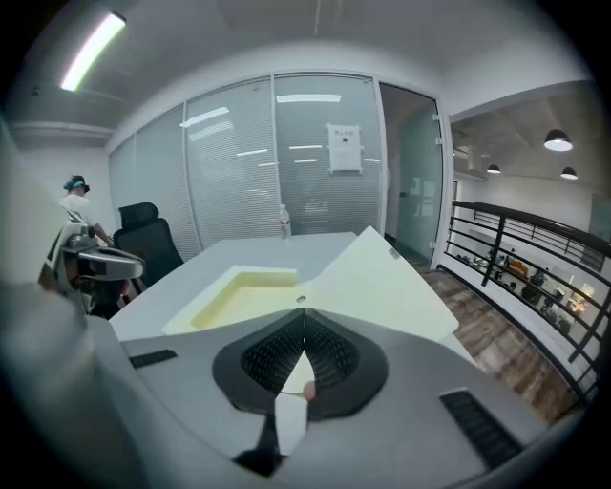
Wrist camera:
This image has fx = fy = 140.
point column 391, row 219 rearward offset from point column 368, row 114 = 144.0 cm
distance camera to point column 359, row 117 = 116.0 cm
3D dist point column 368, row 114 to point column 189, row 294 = 197.6 cm
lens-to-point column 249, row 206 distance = 144.9 cm
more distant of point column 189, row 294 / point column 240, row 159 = Point column 240, row 159
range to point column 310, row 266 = 58.5 cm
